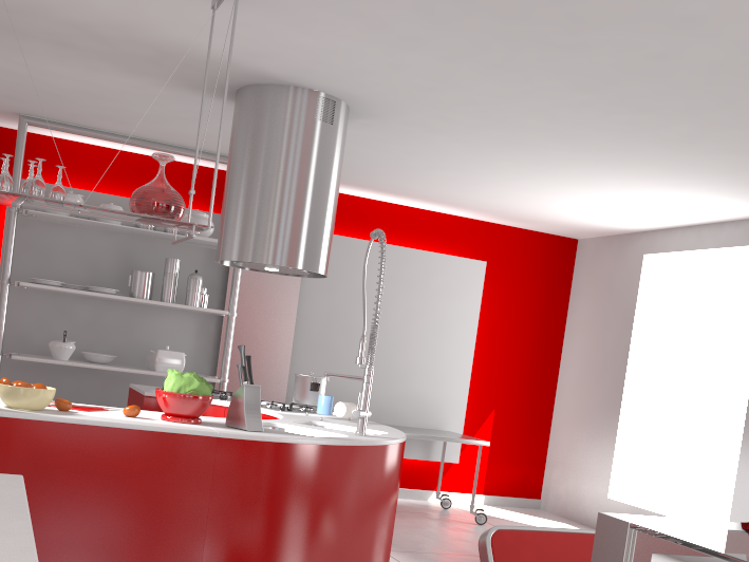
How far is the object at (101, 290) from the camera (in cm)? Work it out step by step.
Opposite edges: (87, 288), (119, 292)
Real size ~ 22.9 cm
Size in pixels = sqrt((119 - 87)**2 + (292 - 288)**2) = 32 px
Focal length ~ 940 px
Depth = focal length * real size / size in pixels = 940 * 22.9 / 32 = 672.7 cm
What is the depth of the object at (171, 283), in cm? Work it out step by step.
Opposite edges: (173, 258), (167, 303)
Real size ~ 33.4 cm
Size in pixels = sqrt((173 - 167)**2 + (303 - 258)**2) = 45 px
Depth = focal length * real size / size in pixels = 940 * 33.4 / 45 = 697.7 cm
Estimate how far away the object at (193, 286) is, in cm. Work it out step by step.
Opposite edges: (196, 270), (192, 306)
Real size ~ 27.0 cm
Size in pixels = sqrt((196 - 192)**2 + (306 - 270)**2) = 36 px
Depth = focal length * real size / size in pixels = 940 * 27.0 / 36 = 705.0 cm
